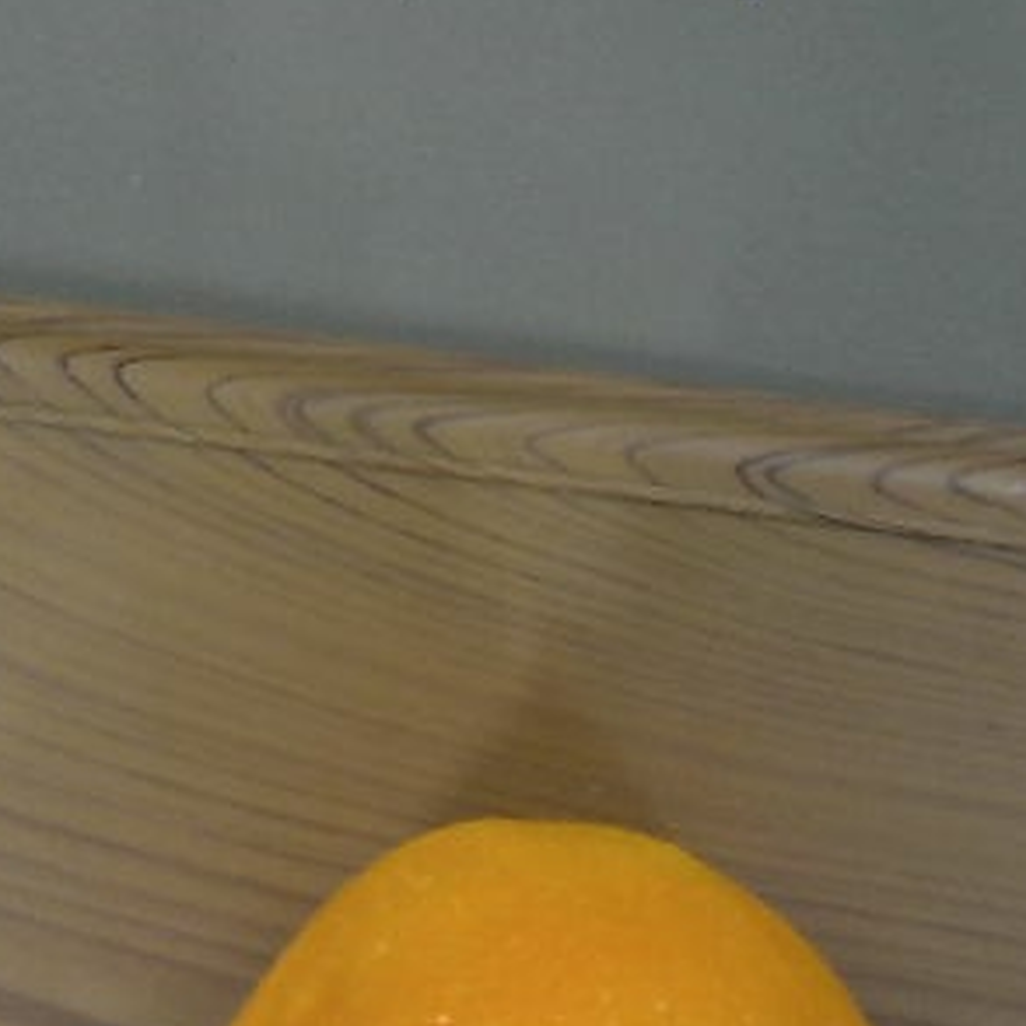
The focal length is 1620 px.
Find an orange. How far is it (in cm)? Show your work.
Location: (520, 989)
Opposite edges: (257, 987), (845, 987)
Size in pixels = 845 - 257 = 588 px
Actual size ≈ 6.2 cm
Depth = focal length * actual size / size in pixels = 1620 * 6.2 / 588 = 17.1 cm
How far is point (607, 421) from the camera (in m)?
0.209
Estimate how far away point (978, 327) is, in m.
0.226
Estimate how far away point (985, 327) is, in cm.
22.6
